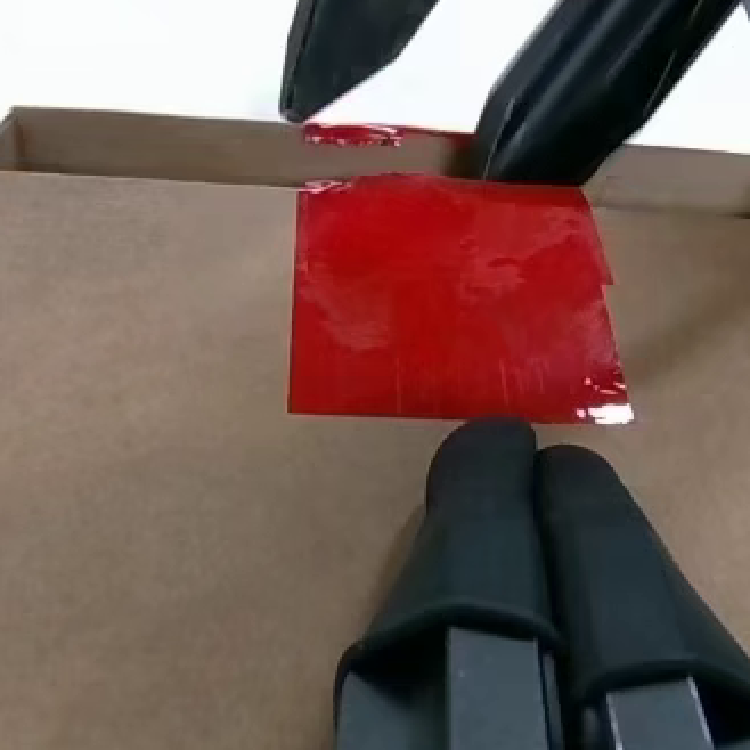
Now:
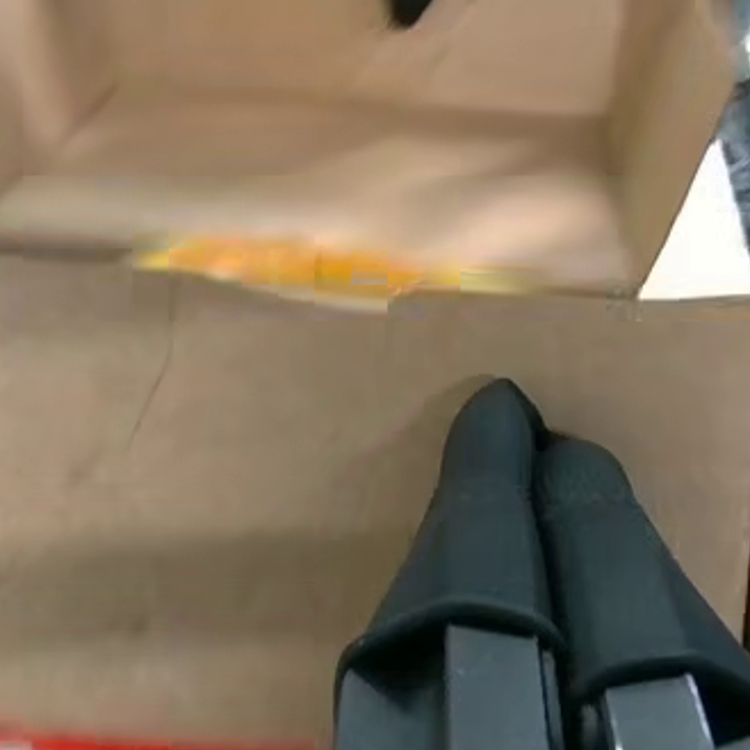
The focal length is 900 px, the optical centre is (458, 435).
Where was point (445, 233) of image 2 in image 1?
hidden
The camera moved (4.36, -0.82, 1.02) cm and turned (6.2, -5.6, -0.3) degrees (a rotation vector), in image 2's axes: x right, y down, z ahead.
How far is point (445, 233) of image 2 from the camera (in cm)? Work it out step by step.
Match in image 1: hidden, so can't triangulate
Depth by eye: about 27.2 cm
